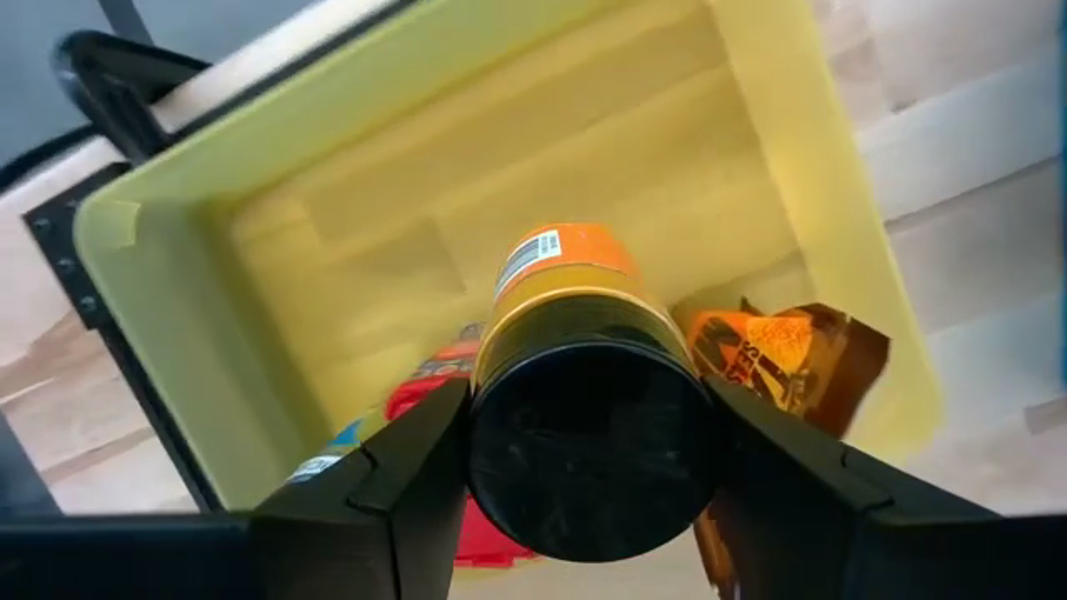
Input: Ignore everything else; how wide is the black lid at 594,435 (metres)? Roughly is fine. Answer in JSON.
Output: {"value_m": 0.04}
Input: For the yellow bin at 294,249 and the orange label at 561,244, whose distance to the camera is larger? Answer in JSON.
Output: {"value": "yellow bin"}
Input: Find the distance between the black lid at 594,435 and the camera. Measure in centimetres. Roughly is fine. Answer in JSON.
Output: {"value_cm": 9}
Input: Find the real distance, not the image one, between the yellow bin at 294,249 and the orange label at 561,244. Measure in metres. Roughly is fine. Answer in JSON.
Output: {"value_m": 0.17}
